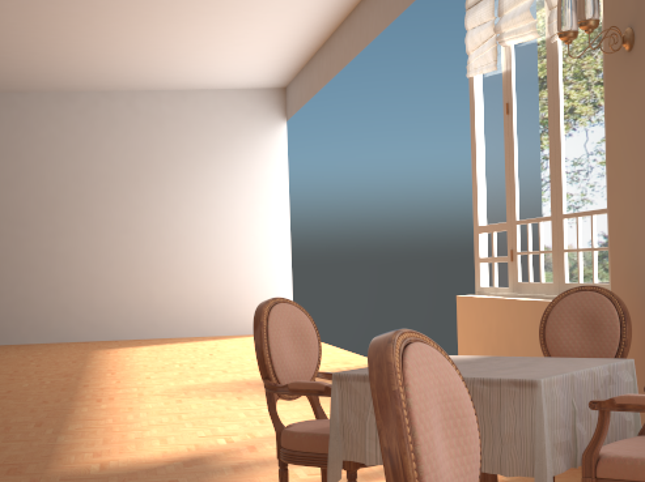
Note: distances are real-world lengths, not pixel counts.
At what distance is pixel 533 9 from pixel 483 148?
1335 millimetres

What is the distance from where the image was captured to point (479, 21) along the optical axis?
27.6ft

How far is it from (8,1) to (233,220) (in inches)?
280

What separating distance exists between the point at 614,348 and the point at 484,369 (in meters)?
0.98

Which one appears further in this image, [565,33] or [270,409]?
[565,33]

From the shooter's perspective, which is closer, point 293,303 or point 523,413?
point 523,413

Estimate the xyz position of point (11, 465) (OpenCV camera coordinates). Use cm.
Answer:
(-174, 125, 634)

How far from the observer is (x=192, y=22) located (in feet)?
45.3

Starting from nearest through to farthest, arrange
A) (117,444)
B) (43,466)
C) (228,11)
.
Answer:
(43,466) < (117,444) < (228,11)

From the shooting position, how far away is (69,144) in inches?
724

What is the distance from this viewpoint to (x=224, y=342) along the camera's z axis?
55.4 ft

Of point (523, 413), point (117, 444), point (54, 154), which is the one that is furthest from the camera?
point (54, 154)

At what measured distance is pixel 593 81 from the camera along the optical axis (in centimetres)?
662

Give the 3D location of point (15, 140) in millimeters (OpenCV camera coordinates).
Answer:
(-4876, -1598, 18245)

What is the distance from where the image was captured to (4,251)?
18.2 m

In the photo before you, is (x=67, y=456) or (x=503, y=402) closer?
(x=503, y=402)

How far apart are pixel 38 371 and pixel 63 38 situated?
14.0ft

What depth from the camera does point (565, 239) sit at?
7.06 metres

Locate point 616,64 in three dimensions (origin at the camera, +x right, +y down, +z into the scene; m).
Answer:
(1.26, -0.75, 5.09)

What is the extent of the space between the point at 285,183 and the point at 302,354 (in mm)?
14396

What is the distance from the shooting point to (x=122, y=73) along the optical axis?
17012mm

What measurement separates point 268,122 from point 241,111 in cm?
48

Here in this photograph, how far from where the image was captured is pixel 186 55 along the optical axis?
15.8 meters
